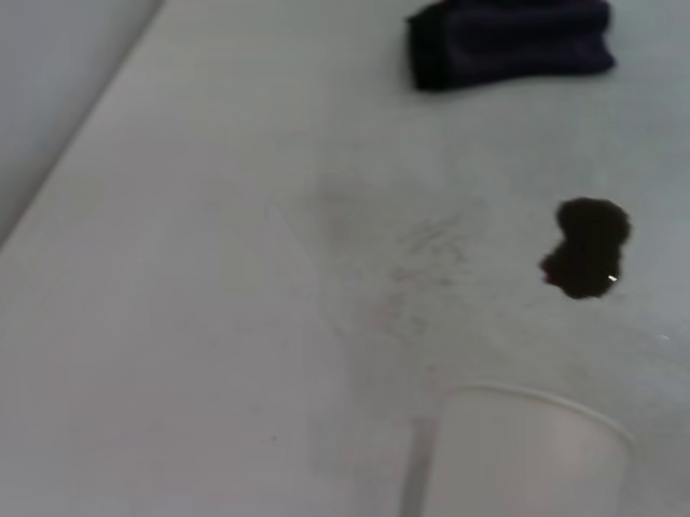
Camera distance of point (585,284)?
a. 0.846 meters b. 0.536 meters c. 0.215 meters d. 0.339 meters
d
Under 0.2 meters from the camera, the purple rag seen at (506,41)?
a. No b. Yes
a
